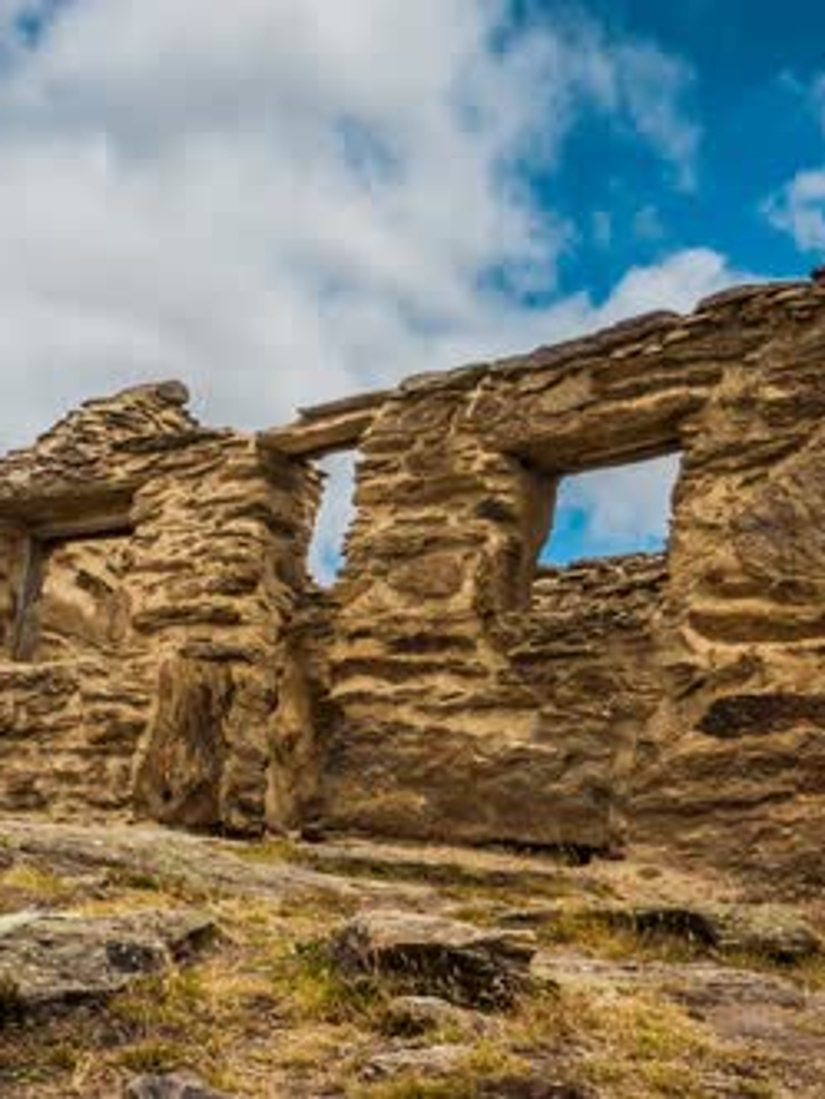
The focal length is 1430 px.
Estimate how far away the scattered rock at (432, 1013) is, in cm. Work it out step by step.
Edge pixels: (383, 1018), (495, 1018)
Real span ≈ 32.5 cm
Span in the image = 495 - 383 = 112 px
Depth = focal length * real span / span in the image = 1430 * 32.5 / 112 = 415.0 cm
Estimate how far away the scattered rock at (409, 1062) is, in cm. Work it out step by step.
Edge pixels: (362, 1065), (467, 1058)
Real span ≈ 27.3 cm
Span in the image = sqrt((467 - 362)^2 + (1065 - 1058)^2) = 105 px
Depth = focal length * real span / span in the image = 1430 * 27.3 / 105 = 371.8 cm
